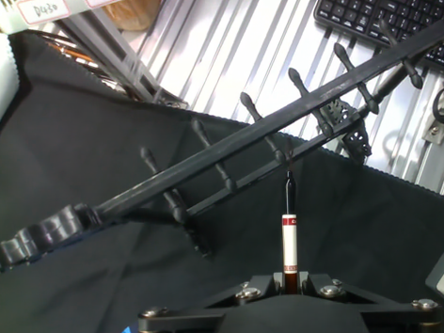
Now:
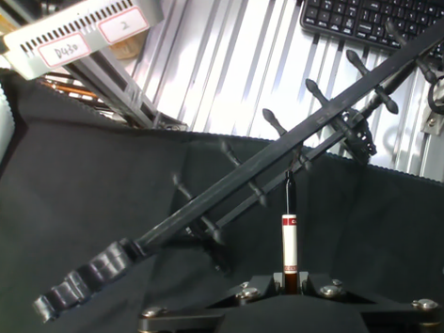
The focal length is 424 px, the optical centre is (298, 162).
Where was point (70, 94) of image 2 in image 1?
[76, 59]
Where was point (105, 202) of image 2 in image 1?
[98, 170]
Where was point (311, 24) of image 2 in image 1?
[325, 18]
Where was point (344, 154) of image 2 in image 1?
[341, 152]
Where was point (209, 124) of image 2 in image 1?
[210, 105]
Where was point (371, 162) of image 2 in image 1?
[366, 163]
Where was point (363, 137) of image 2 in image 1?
[360, 137]
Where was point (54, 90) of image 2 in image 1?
[60, 53]
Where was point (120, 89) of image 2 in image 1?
[118, 59]
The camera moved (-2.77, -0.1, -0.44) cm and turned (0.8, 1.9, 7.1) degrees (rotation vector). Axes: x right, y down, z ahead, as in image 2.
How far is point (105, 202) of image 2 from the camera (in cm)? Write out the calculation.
In image 1: (98, 170)
Lens distortion: small
Corrected for the turn = (98, 170) rotated by (-0.8, -1.9, -7.1) degrees = (83, 202)
Disparity in x = 83 - 105 = -22 px
Pixels from centre = 83 - 298 = -215 px
Depth = (focal length · move right - pixels from centre · move ahead) / disparity = (424 · (-2.77) - (-215) · (-0.44)) / (-22) = (-1174.48 - 94.6) / (-22) = -1269.08 / (-22) = 57.7 cm
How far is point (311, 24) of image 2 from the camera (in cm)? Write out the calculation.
In image 1: (325, 18)
Lens distortion: small
Corrected for the turn = (325, 18) rotated by (-0.8, -1.9, -7.1) degrees = (293, 23)
Disparity in x = 293 - 311 = -18 px
Pixels from centre = 293 - 298 = -5 px
Depth = (focal length · move right - pixels from centre · move ahead) / disparity = (424 · (-2.77) - (-5) · (-0.44)) / (-18) = (-1174.48 - 2.2) / (-18) = -1176.68 / (-18) = 65.4 cm
